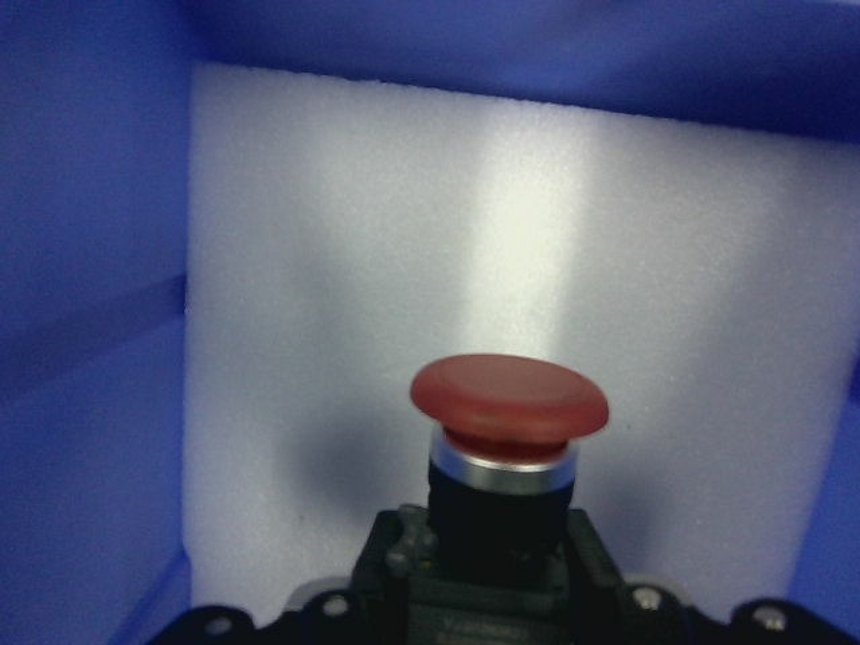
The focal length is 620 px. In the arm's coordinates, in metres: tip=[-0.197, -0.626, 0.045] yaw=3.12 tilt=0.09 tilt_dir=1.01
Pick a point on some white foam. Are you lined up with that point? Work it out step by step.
White foam: pixel (383, 229)
Spot straight below the gripper: (477, 504)
Offset right in the picture ≈ -0.025 m
Offset up in the picture ≈ 0.081 m
Picture right, in the arm's axes = (cos(yaw), sin(yaw)) = (cos(3.12), sin(3.12)) = (-1.000, 0.022)
Picture up, in the arm's axes = (-sin(yaw), cos(yaw)) = (-0.022, -1.000)
Move = offset right × picture right + offset up × picture up = -0.025 × (-1.000, 0.022) + 0.081 × (-0.022, -1.000) = (0.023, -0.082) m
Target = tip + move = (-0.197, -0.626) + (0.023, -0.082) = (-0.174, -0.708) m
Length of the move = √(0.023² + (-0.082)²) = 0.085 m
Lined up (within 0.02 m)? 0.085 ≥ 0.02, so no
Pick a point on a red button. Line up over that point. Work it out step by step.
Red button: pixel (503, 406)
Spot straight below the gripper: (477, 504)
Offset right in the picture ≈ 0.004 m
Offset up in the picture ≈ 0.046 m
Picture right, in the arm's axes = (cos(yaw), sin(yaw)) = (cos(3.12), sin(3.12)) = (-1.000, 0.022)
Picture up, in the arm's axes = (-sin(yaw), cos(yaw)) = (-0.022, -1.000)
Move = offset right × picture right + offset up × picture up = 0.004 × (-1.000, 0.022) + 0.046 × (-0.022, -1.000) = (-0.005, -0.046) m
Target = tip + move = (-0.197, -0.626) + (-0.005, -0.046) = (-0.202, -0.672) m
Length of the move = √((-0.005)² + (-0.046)²) = 0.046 m
Lined up before the move (within 0.02 m)? 0.046 ≥ 0.02, so no
